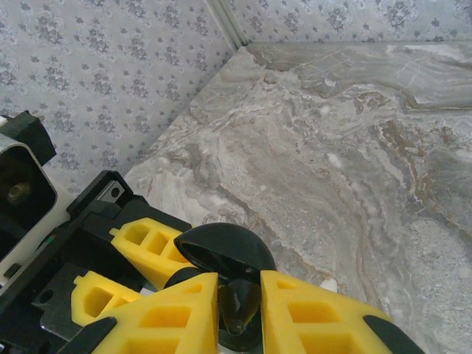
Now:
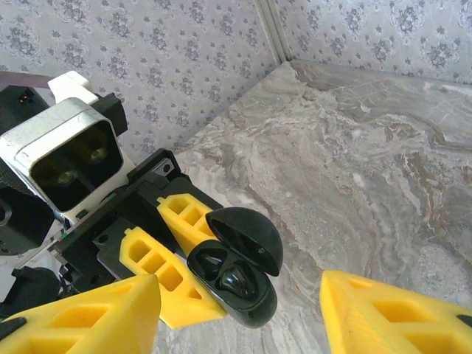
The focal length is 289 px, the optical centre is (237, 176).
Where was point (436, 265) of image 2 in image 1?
[430, 240]
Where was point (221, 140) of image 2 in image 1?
[185, 140]
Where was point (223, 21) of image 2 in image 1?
[167, 12]
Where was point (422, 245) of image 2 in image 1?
[412, 220]
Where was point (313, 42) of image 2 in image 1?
[266, 21]
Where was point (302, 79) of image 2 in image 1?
[260, 62]
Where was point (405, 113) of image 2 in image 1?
[372, 81]
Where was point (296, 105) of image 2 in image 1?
[258, 90]
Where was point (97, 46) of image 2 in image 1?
[27, 57]
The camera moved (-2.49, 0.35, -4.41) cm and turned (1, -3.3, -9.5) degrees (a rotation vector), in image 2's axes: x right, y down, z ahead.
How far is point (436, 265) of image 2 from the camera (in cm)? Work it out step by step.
In image 1: (430, 240)
Lens distortion: small
Without the rotation = (430, 240) rotated by (-1, 3.3, 9.5) degrees = (442, 282)
Parallax in y = 282 - 265 = 17 px
Pixels from centre = 282 - 176 = 106 px
Depth = (focal length * move down - pixels from centre * move ahead) / parallax = (289 * 0.35 - 106 * (-4.41)) / 17 = (101.15 - (-467.46)) / 17 = 568.61 / 17 = 33.4 cm
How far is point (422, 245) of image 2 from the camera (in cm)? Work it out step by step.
In image 1: (412, 220)
Lens distortion: small
Without the rotation = (412, 220) rotated by (-1, 3.3, 9.5) degrees = (426, 258)
Parallax in y = 258 - 245 = 13 px
Pixels from centre = 258 - 176 = 82 px
Depth = (focal length * move down - pixels from centre * move ahead) / parallax = (289 * 0.35 - 82 * (-4.41)) / 13 = (101.15 - (-361.62)) / 13 = 462.77 / 13 = 35.6 cm
